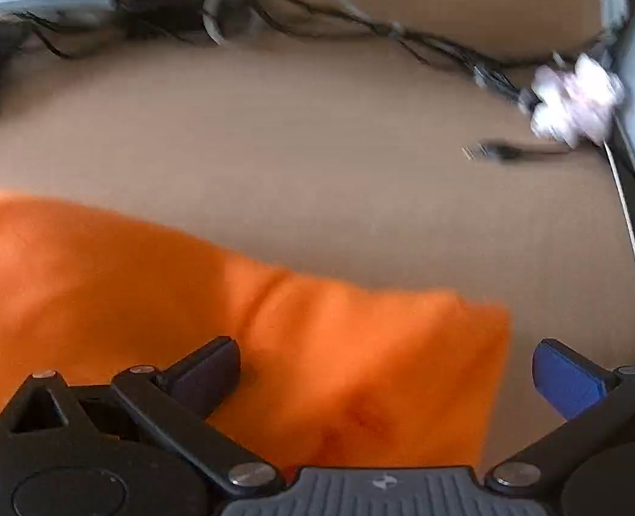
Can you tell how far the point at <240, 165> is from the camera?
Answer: It's roughly 0.277 m from the lens.
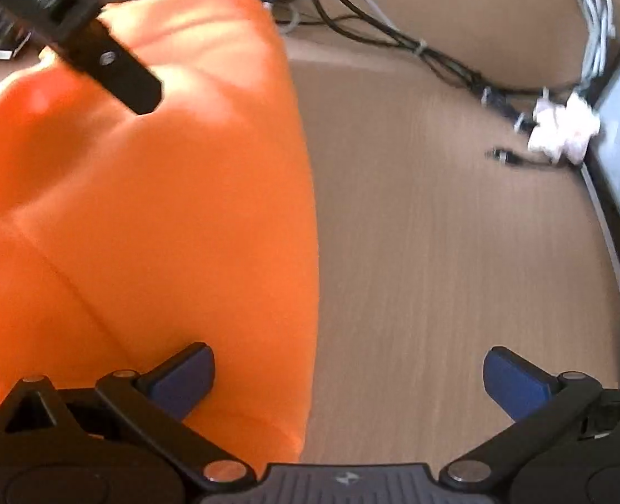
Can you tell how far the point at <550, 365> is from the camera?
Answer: It's roughly 0.201 m from the lens.
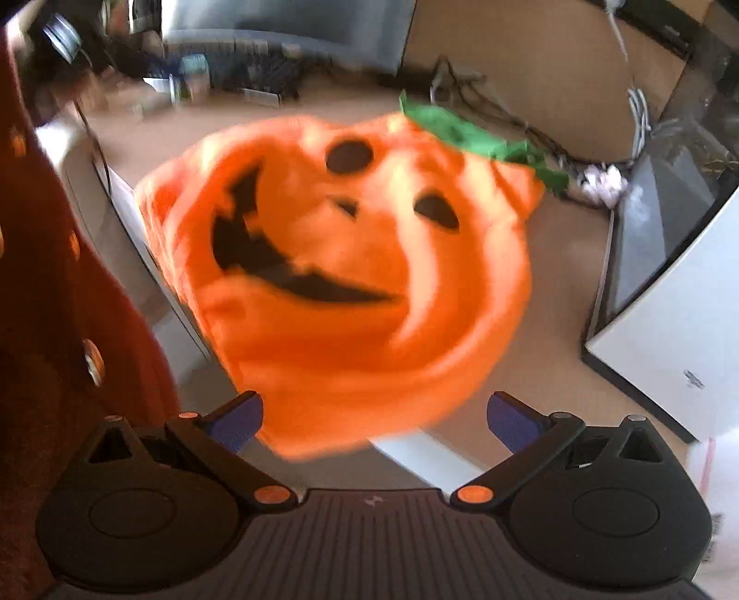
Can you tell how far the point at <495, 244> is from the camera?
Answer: It's roughly 0.285 m from the lens.
